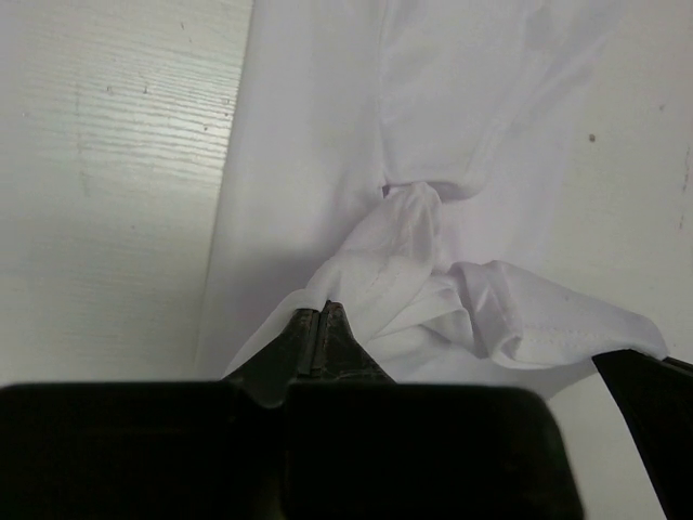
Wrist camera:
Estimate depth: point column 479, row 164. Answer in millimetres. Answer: Roughly 289 millimetres.
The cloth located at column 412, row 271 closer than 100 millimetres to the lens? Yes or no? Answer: no
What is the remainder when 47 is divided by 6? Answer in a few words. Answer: Five
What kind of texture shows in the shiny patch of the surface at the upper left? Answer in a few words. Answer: Fine wood-grain lines
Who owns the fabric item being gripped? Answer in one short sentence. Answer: The photo can't tell me who owns the fabric.
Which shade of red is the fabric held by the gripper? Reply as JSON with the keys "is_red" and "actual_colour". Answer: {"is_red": false, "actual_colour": "white"}
